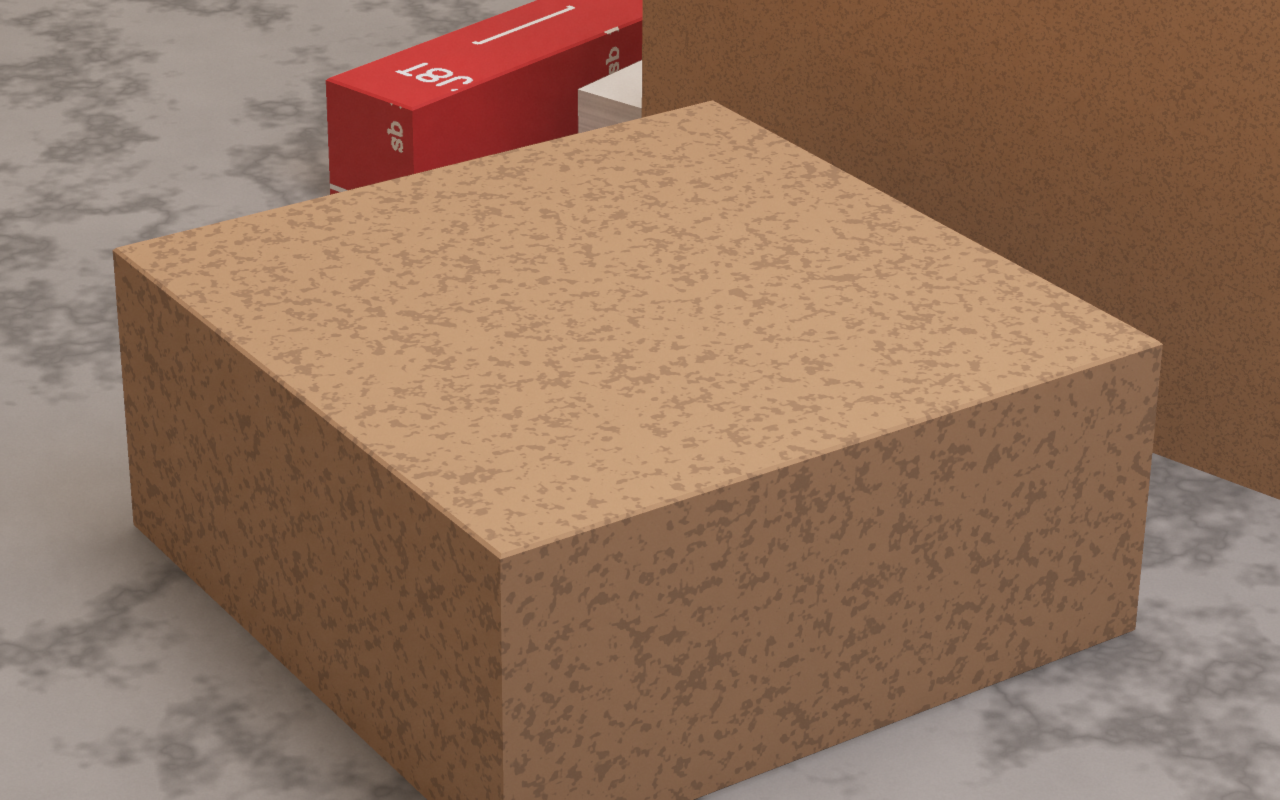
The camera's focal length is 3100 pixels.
How far away from the viewer does the point at [1057, 122] sit? Measure in inches. Round it. Return JSON.
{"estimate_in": 34}
Please tell me the depth of the point at [673, 198] as seen from the camera. Measure in inches. Round it. Return JSON.
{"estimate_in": 33}
What's the camera depth reading for the box at [632, 457]? Measure in inches. Round it. Return JSON.
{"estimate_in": 28}
